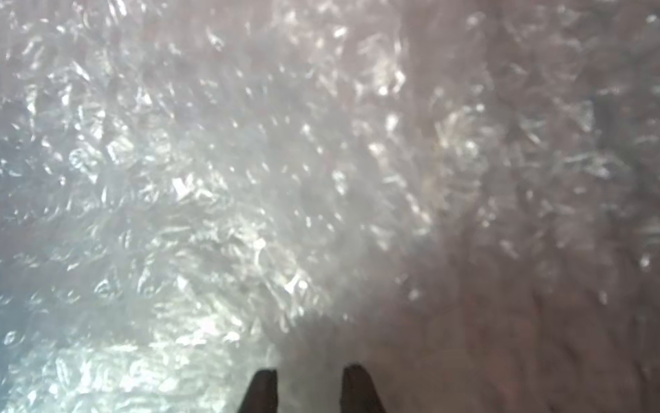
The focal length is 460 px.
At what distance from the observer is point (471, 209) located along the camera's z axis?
4.21 inches

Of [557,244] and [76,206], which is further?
[76,206]

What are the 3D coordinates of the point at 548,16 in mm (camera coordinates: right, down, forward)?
(49, -40, 102)

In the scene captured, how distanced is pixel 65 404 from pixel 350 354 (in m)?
0.082

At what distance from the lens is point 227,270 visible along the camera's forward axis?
0.392 ft

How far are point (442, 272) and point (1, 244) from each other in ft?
0.410

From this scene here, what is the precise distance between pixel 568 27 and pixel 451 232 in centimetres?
5.0

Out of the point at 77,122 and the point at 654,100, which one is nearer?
the point at 654,100

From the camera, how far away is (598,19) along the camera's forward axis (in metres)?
0.100

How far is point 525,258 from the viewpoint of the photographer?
4.12 inches

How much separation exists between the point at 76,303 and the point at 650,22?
6.05 inches

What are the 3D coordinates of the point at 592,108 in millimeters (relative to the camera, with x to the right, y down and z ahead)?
(56, -20, 101)

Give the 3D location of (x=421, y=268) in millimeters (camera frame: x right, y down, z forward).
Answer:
(21, 12, 110)

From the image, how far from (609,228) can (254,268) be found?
0.259 feet

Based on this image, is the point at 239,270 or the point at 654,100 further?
the point at 239,270

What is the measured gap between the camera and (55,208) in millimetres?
127

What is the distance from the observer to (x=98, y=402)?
0.427ft

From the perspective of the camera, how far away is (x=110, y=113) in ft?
0.379

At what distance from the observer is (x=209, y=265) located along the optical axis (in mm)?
120

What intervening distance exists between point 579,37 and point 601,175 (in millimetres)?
28

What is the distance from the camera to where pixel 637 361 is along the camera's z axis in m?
0.099
